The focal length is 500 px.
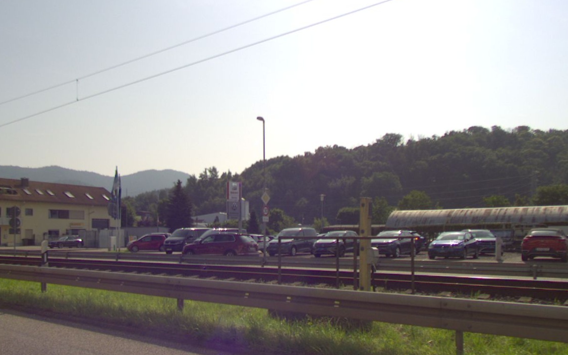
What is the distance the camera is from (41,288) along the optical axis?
11146mm

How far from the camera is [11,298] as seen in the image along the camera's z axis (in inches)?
368

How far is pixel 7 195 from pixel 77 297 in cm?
6948

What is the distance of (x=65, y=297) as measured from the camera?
8648 mm

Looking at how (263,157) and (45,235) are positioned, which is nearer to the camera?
(263,157)

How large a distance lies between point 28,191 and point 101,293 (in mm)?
70377

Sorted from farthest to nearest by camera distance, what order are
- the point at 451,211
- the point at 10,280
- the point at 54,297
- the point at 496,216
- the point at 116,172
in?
the point at 451,211, the point at 496,216, the point at 116,172, the point at 10,280, the point at 54,297

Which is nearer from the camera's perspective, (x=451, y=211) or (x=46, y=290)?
(x=46, y=290)

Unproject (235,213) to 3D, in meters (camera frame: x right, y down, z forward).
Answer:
(-3.36, 2.40, 34.35)

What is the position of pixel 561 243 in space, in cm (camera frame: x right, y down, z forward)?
(1214, 294, 2402)

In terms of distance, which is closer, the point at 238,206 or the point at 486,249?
the point at 486,249

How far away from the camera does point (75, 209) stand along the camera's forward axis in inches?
2974

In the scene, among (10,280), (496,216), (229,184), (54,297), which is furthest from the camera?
(496,216)

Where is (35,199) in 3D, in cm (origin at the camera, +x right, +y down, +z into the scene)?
(-3647, 297, 6967)

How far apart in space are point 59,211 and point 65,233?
3543mm

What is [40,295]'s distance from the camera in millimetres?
9846

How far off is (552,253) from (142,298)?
20699 mm

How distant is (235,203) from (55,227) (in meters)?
49.0

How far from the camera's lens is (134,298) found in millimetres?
9488

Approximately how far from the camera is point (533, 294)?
891 centimetres

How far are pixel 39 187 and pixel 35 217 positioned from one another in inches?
281

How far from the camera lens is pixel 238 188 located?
3492cm

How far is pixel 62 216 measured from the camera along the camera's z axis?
73.2 meters
